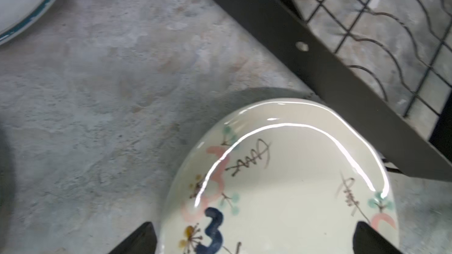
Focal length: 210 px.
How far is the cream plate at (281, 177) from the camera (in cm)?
18.4
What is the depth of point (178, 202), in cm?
15.2
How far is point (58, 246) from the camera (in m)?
0.146
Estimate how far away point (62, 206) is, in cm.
14.9
